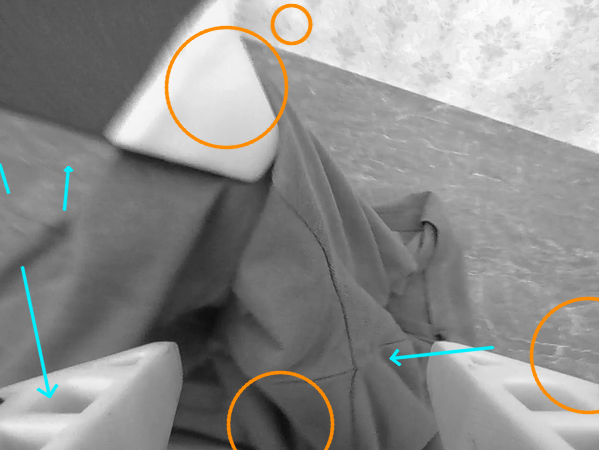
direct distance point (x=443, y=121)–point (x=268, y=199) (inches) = 19.1
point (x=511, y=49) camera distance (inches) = 18.8
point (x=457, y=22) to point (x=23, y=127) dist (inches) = 22.5
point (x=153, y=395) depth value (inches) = 3.1
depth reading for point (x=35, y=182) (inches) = 14.8
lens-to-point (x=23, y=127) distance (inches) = 17.2
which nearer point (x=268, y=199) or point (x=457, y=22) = point (x=268, y=199)
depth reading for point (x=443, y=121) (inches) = 20.4
